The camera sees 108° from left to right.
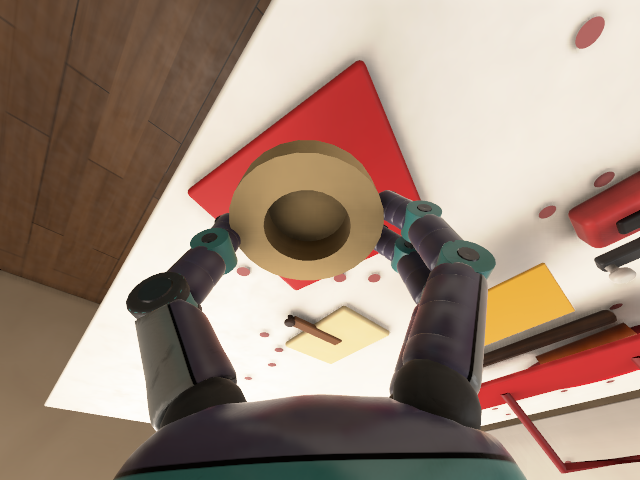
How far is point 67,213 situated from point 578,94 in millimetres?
1594

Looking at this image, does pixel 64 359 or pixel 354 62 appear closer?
pixel 354 62

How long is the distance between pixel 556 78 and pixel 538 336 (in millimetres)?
413

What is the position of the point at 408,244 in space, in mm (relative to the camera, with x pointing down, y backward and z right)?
(2, -105, 40)

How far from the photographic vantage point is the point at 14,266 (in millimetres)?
1236

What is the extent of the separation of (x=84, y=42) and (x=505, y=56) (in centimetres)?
108.4

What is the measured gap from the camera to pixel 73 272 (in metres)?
1.276

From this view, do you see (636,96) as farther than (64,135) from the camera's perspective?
No

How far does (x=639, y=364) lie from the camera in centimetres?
32.2

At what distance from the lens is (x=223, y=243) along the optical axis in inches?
3.71

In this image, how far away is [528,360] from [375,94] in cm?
59.9

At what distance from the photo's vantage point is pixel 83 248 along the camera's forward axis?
1.173 m

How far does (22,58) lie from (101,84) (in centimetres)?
20.9

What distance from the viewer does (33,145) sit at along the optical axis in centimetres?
86.2

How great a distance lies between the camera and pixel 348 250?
0.379ft

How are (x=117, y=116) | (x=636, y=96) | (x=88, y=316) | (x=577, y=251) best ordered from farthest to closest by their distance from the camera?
(x=88, y=316) → (x=117, y=116) → (x=577, y=251) → (x=636, y=96)

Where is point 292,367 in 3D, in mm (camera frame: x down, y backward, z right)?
(253, -459, -54)

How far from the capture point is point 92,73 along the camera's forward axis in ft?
2.408

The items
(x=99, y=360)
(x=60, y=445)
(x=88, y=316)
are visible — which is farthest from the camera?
(x=88, y=316)

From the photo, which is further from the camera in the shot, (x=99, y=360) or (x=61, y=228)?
(x=61, y=228)

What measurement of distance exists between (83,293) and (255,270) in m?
1.754

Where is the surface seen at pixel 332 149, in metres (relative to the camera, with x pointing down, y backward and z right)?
(-0.036, -0.093, 0.005)

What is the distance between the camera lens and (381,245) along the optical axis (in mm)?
113
